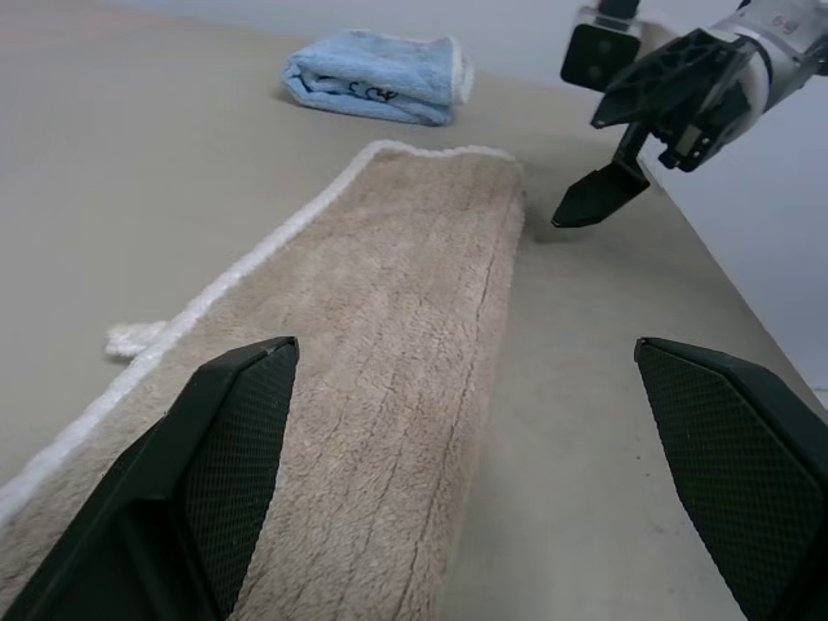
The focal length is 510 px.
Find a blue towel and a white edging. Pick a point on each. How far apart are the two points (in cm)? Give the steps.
Blue towel: pixel (355, 71), depth ≈ 43.3 cm
White edging: pixel (21, 488), depth ≈ 13.4 cm
Offset in the image plane ≈ 26.2 cm
Depth offset = 43.3 − 13.4 = 29.9 cm
Straight-line distance = √(offset in the image plane² + depth offset²) = √(26.2² + 29.9²) = 39.8 cm
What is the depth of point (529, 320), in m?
0.236
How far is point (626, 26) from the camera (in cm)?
28.5
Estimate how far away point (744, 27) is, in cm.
26.1
